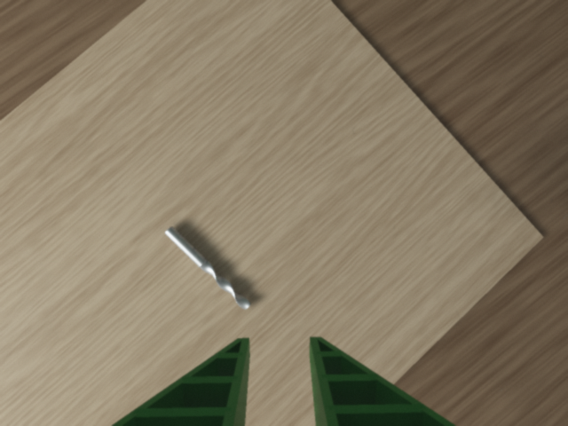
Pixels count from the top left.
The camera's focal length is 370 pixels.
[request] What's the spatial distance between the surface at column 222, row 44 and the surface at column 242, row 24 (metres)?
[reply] I'd say 0.017 metres.
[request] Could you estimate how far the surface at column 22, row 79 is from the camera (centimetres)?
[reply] That's 20.8 centimetres.
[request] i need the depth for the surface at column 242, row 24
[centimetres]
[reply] I'd estimate 21.4 centimetres.
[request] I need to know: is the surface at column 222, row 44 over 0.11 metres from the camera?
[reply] yes
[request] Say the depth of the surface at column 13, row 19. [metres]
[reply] Maybe 0.209 metres.
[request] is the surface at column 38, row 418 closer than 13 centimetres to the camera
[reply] no
